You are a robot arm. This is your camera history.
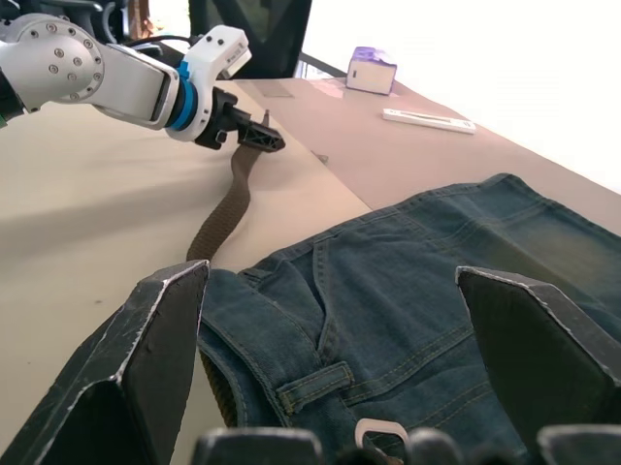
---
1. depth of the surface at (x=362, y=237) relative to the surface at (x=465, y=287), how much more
265mm.
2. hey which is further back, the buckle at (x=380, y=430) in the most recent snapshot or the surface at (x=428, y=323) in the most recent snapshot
The surface at (x=428, y=323) in the most recent snapshot.
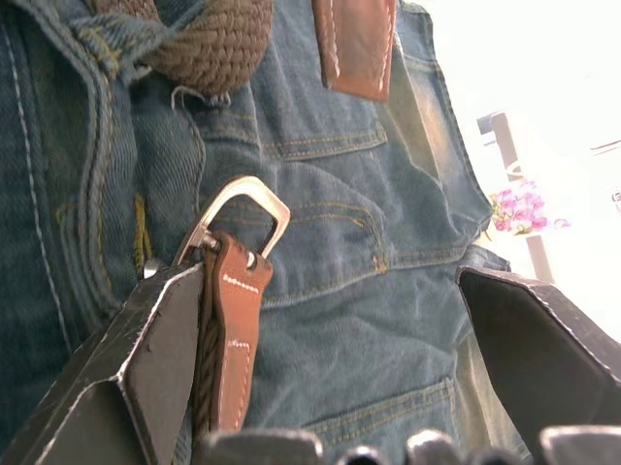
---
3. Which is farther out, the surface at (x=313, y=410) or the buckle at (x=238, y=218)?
The surface at (x=313, y=410).
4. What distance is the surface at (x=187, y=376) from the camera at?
88mm.
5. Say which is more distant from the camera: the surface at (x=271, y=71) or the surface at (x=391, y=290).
The surface at (x=391, y=290).
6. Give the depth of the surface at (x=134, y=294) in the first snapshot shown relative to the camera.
74mm.
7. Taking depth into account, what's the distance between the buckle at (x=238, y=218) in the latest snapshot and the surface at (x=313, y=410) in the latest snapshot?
88mm.
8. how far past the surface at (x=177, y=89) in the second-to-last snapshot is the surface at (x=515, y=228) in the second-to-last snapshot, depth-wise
97mm.
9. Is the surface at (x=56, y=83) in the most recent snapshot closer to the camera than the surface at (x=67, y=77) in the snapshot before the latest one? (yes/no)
Yes.
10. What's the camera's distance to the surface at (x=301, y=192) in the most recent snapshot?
185mm.
